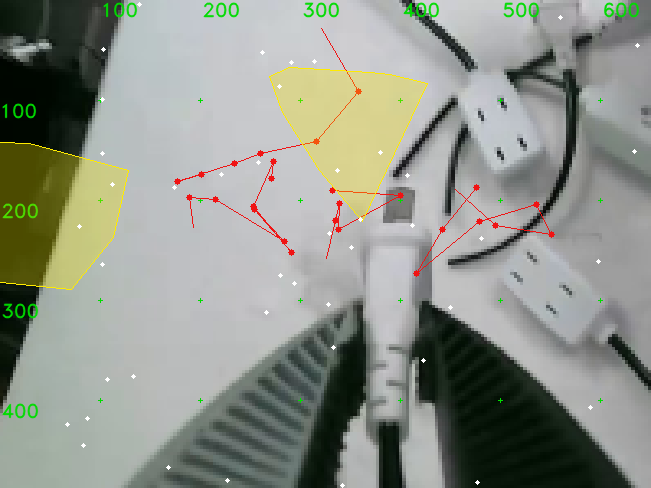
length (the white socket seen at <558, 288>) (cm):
6.0
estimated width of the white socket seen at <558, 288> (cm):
3.0
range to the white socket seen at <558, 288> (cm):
30.3
